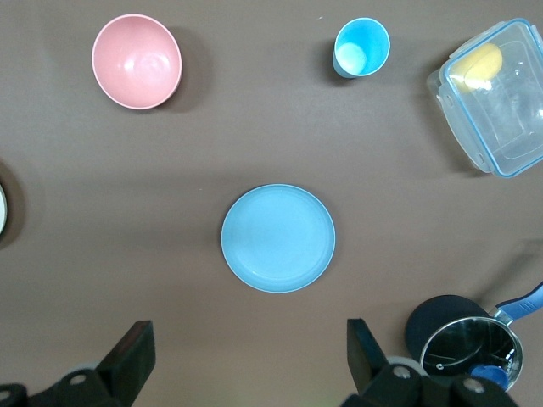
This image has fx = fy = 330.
With the gripper as reference, the blue plate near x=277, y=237 sits to the right.
The axial distance from the jaws to the blue plate is 0.435 m.
